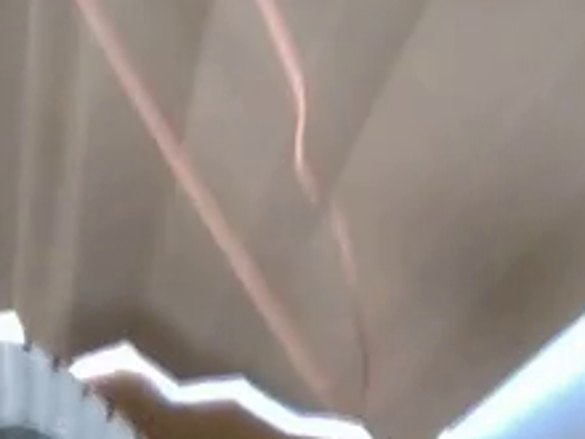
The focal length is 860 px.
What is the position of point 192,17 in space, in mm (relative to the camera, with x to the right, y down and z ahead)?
(-92, -184, 808)

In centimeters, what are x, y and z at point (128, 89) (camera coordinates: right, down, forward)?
(-16.7, -13.1, 88.7)

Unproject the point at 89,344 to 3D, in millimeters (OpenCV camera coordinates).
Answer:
(-301, 185, 1256)

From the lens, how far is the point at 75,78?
875mm

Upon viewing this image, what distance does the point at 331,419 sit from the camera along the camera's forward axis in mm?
1269

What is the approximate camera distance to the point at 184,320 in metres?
1.173

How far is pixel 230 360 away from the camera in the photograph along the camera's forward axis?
4.018 ft

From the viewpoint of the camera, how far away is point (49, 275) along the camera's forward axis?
1.159 meters

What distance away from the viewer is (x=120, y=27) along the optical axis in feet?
2.685

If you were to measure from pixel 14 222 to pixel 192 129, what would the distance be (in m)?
0.301

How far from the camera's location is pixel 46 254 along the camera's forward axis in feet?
3.701

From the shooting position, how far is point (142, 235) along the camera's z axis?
109.0 centimetres

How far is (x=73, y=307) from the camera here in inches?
46.84
